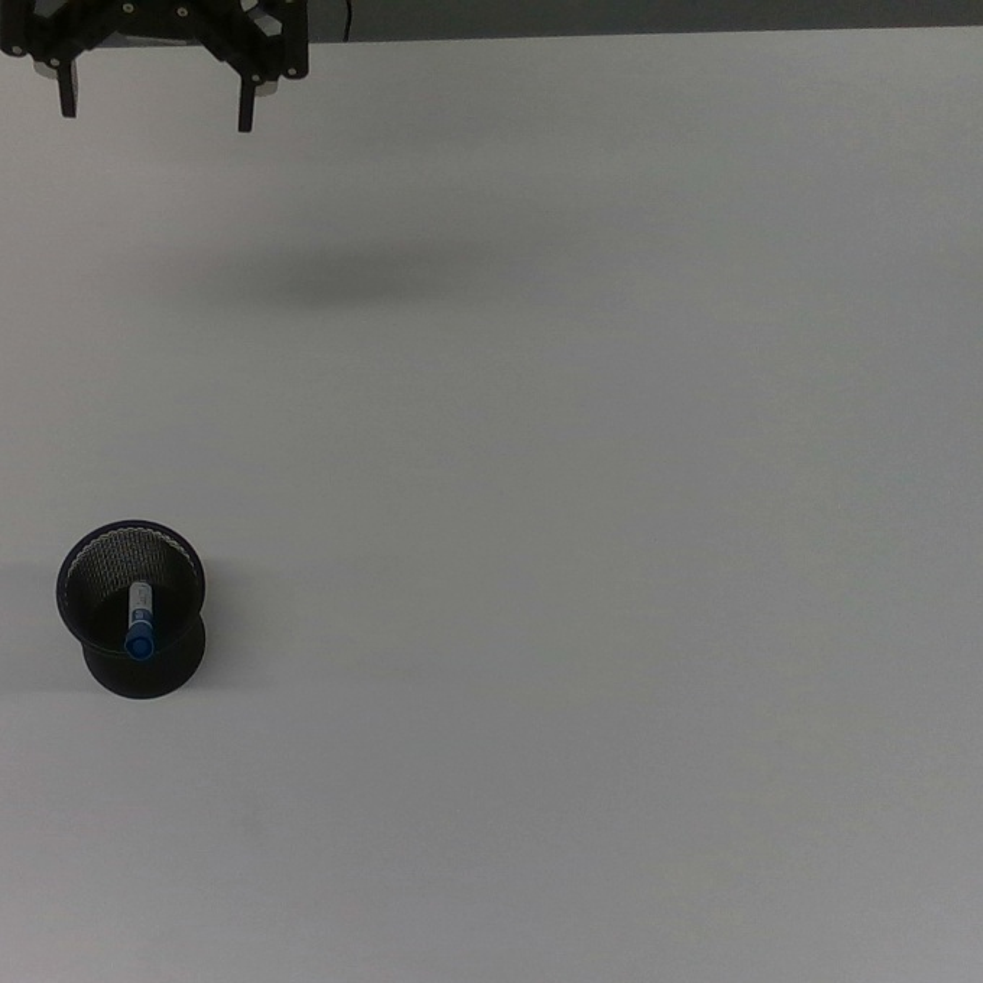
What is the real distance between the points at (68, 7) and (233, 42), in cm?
8.4
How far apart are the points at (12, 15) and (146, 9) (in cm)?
6.5
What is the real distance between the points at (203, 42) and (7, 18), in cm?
9.4
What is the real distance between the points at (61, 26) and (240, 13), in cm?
9.0
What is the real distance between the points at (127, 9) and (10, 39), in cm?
6.7
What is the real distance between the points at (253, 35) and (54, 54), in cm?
10.0
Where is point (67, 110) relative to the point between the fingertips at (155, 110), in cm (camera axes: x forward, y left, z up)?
-1.4, 4.5, -0.4
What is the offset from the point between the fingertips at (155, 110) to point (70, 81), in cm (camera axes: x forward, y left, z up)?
-2.9, 4.0, 0.6
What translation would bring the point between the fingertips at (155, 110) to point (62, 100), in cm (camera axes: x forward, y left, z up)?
-2.1, 4.6, -0.1
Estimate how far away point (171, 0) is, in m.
0.606
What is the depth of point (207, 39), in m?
0.624
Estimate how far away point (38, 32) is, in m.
0.638
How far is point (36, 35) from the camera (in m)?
0.638
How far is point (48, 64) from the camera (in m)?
0.646
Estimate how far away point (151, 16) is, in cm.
61.8
